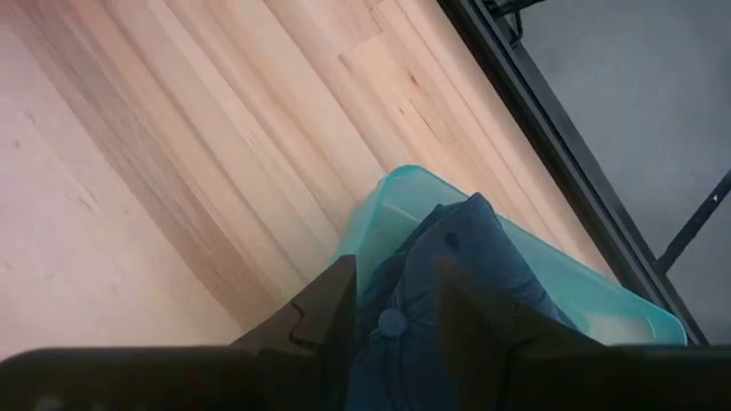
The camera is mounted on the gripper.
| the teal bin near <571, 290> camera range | 11 inches. |
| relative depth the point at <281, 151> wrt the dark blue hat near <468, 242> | 3 inches. |
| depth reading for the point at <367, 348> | 8 inches. |
